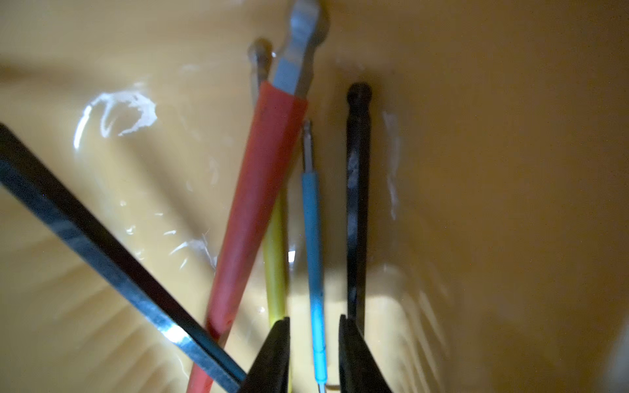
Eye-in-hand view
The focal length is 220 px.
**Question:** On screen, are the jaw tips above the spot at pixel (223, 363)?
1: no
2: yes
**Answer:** 2

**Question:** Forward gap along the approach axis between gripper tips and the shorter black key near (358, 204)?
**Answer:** 1.0cm.

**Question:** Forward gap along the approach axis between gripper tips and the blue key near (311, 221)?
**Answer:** 0.8cm.

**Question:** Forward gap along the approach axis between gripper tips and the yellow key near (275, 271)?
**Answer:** 0.6cm.

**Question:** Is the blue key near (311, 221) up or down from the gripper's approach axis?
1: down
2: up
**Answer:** 2

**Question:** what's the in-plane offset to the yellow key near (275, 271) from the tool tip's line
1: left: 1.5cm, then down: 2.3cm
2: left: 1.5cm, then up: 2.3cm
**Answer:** 2

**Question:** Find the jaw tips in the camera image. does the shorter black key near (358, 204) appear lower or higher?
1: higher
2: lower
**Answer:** 1

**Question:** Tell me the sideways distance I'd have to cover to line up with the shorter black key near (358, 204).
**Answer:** Right: 1.7cm.

